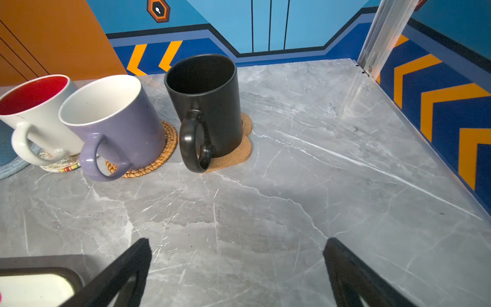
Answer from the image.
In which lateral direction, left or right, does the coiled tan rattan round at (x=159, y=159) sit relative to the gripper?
Left
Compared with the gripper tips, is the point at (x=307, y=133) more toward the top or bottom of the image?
Top
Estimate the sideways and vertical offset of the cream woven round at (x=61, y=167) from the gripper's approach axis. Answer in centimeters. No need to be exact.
Left by 26 centimeters, down by 5 centimeters
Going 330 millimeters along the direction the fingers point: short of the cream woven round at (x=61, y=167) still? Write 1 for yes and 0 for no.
0
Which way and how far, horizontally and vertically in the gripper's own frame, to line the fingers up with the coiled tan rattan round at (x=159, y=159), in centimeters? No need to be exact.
Left by 11 centimeters, down by 4 centimeters
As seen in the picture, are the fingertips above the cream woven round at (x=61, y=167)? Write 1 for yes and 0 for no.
0
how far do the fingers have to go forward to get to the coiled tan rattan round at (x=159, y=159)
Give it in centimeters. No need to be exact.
15 centimeters
